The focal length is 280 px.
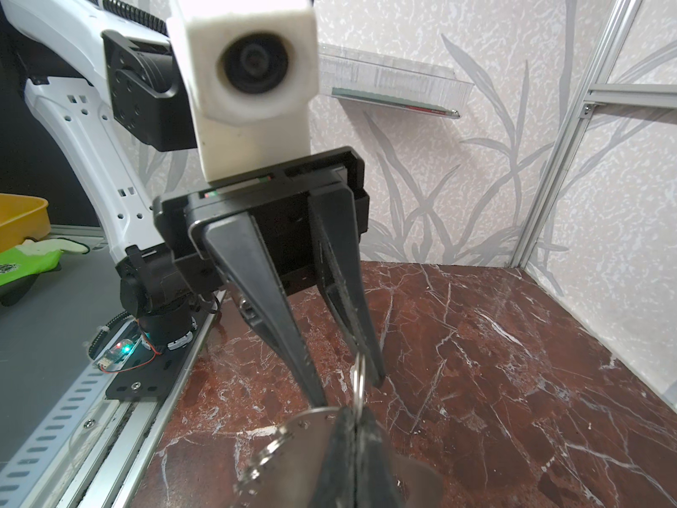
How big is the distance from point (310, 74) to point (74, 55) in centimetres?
27.2

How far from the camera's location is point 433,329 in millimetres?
510

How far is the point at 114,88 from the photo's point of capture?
0.206 m

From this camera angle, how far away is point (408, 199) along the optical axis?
27.61 inches

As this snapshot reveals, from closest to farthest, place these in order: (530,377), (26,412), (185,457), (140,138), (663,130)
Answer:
(140,138)
(185,457)
(26,412)
(530,377)
(663,130)

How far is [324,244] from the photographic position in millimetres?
126

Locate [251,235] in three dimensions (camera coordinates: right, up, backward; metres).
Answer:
(-0.035, 0.007, -0.118)

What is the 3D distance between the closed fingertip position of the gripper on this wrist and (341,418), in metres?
0.012

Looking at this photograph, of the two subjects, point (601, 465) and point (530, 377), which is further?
point (530, 377)

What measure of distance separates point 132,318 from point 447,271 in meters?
0.630

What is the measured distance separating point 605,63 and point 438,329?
0.602m

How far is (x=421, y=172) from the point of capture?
0.672 meters

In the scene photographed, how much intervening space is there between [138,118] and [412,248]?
2.161 ft

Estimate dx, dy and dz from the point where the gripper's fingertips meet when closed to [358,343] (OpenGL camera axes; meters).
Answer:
(0.005, 0.018, -0.019)

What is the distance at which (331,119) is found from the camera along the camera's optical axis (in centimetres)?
61.7

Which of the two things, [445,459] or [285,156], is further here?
[445,459]

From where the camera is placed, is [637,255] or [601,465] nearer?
[601,465]

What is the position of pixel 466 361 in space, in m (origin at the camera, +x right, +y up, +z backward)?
(0.210, -0.164, -0.454)

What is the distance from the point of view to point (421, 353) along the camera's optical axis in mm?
461

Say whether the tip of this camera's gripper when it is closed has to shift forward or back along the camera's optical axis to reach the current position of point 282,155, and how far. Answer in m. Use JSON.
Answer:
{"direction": "forward", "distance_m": 0.046}

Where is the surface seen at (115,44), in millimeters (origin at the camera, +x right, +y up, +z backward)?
(-148, 131, -199)

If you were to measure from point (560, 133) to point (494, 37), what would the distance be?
256 mm

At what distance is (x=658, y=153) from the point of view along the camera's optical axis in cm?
46.9

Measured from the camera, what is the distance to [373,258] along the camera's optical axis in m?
0.771

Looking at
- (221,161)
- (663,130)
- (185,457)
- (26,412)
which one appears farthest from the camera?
(663,130)

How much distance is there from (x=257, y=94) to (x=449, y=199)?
0.694 m

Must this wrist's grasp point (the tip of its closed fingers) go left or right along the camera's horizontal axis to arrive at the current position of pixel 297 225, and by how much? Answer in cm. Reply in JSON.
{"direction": "left", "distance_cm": 2.3}
